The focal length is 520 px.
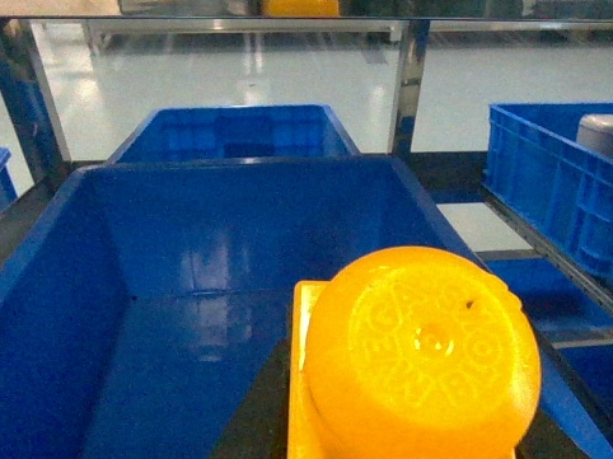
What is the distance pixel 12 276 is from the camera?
1.239ft

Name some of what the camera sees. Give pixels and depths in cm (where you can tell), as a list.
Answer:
- deep blue bin [61, 260]
- glossy orange-yellow block [417, 369]: 6.2 cm
- steel shelf [238, 24]

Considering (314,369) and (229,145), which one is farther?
(229,145)

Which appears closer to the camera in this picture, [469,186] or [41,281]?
[41,281]

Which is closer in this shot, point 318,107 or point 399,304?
point 399,304

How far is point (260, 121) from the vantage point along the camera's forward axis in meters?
0.977

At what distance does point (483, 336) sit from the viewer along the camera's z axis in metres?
0.065

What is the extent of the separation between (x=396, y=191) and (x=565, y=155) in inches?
14.09

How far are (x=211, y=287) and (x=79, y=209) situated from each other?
0.186m

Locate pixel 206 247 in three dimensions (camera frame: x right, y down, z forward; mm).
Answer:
(-118, 22, 611)

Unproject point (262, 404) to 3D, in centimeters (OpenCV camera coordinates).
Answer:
(-0.6, 2.6, 7.4)

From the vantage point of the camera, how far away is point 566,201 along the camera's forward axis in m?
0.752

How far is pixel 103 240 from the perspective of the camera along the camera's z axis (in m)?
0.565

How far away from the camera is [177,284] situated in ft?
2.061

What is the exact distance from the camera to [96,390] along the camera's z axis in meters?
0.492

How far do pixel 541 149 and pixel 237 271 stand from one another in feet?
1.761

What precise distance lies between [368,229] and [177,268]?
23.3cm

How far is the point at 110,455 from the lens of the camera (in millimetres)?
440
